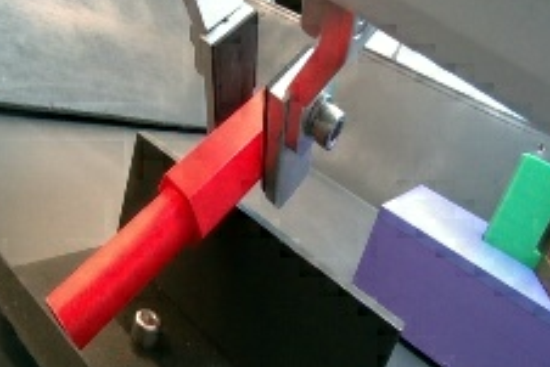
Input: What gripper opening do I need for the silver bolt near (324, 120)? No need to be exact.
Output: About 11 millimetres.
